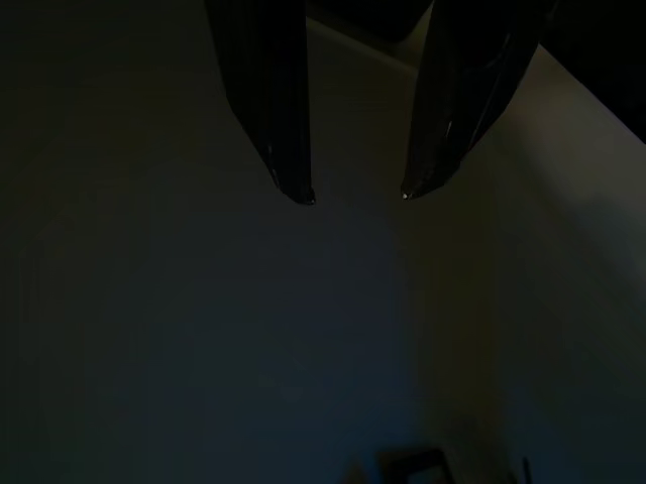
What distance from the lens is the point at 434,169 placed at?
92 mm

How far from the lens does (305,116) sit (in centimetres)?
8.1

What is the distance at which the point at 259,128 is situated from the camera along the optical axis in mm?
81

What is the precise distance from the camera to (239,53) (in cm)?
7.1

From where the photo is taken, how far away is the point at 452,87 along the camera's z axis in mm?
74

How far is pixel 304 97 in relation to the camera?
7.8 cm

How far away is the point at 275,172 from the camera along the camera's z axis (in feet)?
0.300
